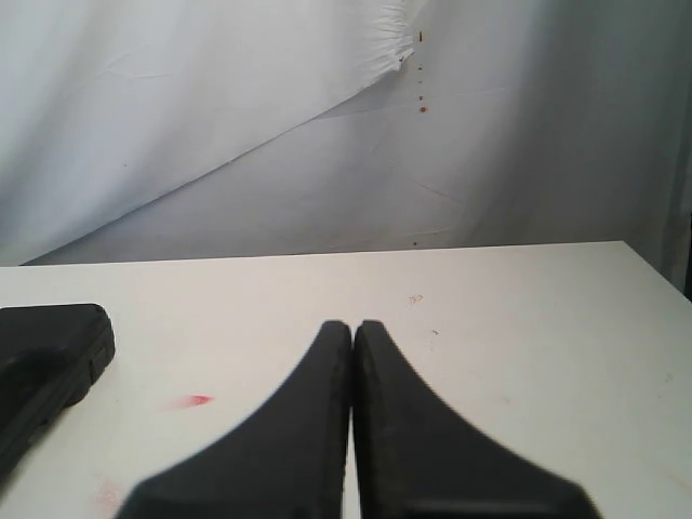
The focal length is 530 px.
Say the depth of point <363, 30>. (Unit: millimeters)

832 millimetres.

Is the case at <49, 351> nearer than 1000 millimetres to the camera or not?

Yes.

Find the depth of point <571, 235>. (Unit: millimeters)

986 millimetres.

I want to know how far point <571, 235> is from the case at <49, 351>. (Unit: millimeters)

860 millimetres.

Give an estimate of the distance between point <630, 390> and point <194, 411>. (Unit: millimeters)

364 millimetres.

